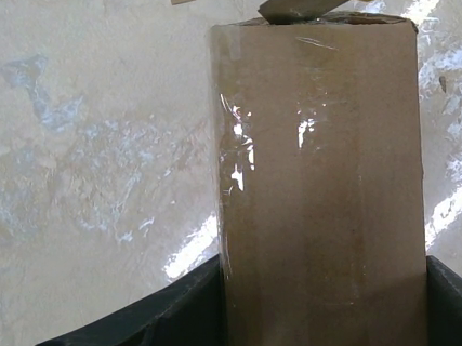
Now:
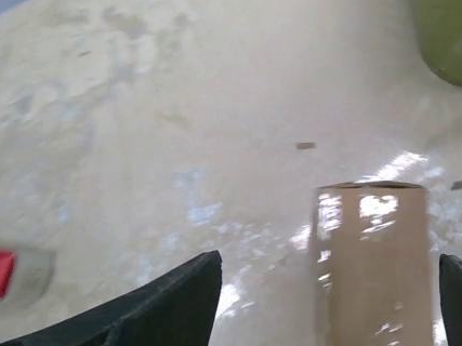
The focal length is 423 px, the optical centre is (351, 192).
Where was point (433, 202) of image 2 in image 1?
hidden
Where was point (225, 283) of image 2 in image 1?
[112, 201]
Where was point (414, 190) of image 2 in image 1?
moved
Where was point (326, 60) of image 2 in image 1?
out of view
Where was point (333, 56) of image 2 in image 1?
out of view
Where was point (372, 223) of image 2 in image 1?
moved
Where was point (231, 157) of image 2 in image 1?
[81, 31]
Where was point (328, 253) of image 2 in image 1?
moved
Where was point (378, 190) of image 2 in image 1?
moved
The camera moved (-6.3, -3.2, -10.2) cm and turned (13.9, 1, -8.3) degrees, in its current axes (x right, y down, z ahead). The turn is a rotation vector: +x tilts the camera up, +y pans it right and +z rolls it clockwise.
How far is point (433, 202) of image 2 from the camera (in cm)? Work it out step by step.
Same point in image 1: hidden, so can't triangulate
Depth ~ 42.4 cm
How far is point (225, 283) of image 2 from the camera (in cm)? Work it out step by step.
Same point in image 1: (112, 201)
Lens distortion: small
Corrected for the turn = (112, 201) rotated by (-13.9, -1, 8.3) degrees = (90, 269)
Parallax in x = 90 - 225 = -135 px
Pixels from centre = 90 - 351 = -261 px
Depth = (focal length * move right - pixels from centre * move ahead) / parallax = (423 * (-6.3) - (-261) * (-10.2)) / (-135) = (-2664.9 - 2662.2) / (-135) = -5327.1 / (-135) = 39.5 cm
